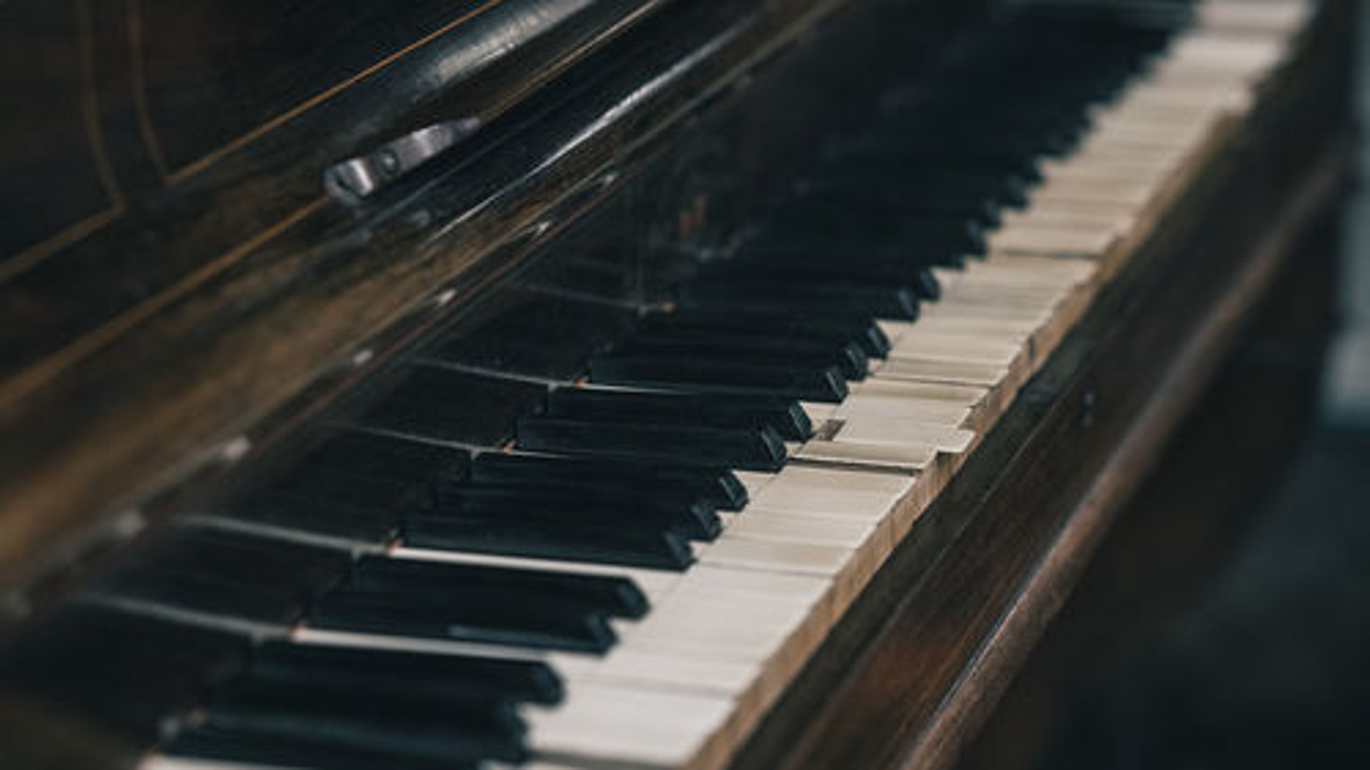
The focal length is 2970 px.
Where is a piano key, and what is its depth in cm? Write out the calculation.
Location: (406, 669)
Opposite edges: (253, 659), (563, 686)
Apparent span = sqrt((563 - 253)^2 + (686 - 659)^2) = 311 px
Physical span ≈ 7.9 cm
Depth = focal length * physical span / apparent span = 2970 * 7.9 / 311 = 75.4 cm
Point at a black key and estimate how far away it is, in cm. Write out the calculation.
Location: (368, 719)
Opposite edges: (209, 702), (521, 733)
Apparent span = sqrt((521 - 209)^2 + (733 - 702)^2) = 314 px
Physical span ≈ 7.7 cm
Depth = focal length * physical span / apparent span = 2970 * 7.7 / 314 = 72.8 cm
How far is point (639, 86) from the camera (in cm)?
97.4
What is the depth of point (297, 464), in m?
0.79
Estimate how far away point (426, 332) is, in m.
0.85
